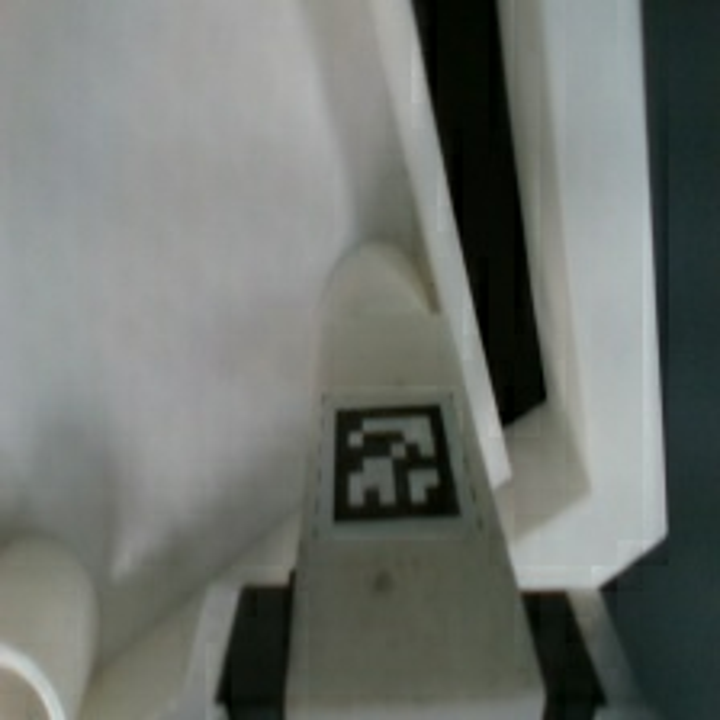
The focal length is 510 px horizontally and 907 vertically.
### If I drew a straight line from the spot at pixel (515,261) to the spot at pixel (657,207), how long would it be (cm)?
4.6cm.

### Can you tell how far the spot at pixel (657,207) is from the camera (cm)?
15.5cm.

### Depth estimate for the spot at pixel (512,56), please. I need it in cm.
12.6cm.

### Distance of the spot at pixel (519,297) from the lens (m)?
0.153m.

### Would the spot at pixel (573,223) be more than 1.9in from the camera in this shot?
Yes.

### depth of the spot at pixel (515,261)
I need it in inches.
5.9in.

